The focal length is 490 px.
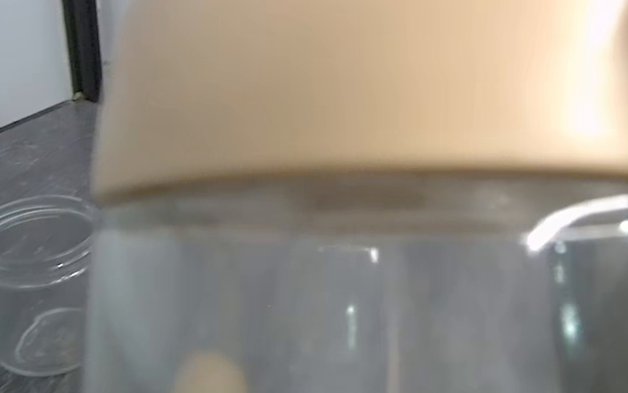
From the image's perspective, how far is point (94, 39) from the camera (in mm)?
785

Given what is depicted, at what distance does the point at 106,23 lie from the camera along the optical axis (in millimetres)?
783

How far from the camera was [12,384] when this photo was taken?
0.422m

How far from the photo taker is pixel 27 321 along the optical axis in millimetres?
468

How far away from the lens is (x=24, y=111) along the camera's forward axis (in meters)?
0.754

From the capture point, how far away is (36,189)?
2.001ft
